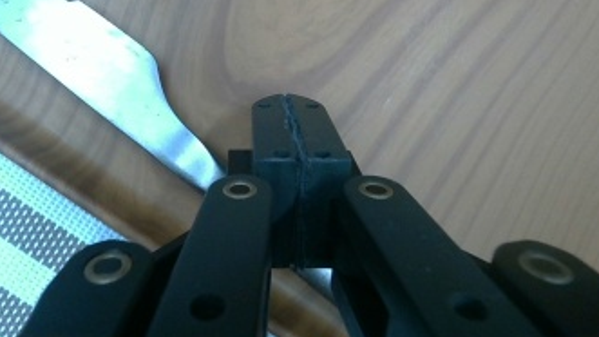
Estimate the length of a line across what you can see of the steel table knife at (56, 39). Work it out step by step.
Real size ≈ 2.0 cm
Opposite edges: (38, 63), (84, 6)
Size in pixels = √((84 - 38)² + (63 - 6)²) = 73 px
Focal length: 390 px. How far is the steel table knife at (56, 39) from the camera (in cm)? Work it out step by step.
Depth = focal length × real size / size in pixels = 390 × 2.0 / 73 = 10.7 cm
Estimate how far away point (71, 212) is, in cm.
11.0
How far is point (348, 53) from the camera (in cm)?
11.4
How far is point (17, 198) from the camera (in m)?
0.110
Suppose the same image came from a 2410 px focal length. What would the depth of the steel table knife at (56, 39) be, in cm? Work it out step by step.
Depth = focal length × real size / size in pixels = 2410 × 2.0 / 73 = 66.0 cm
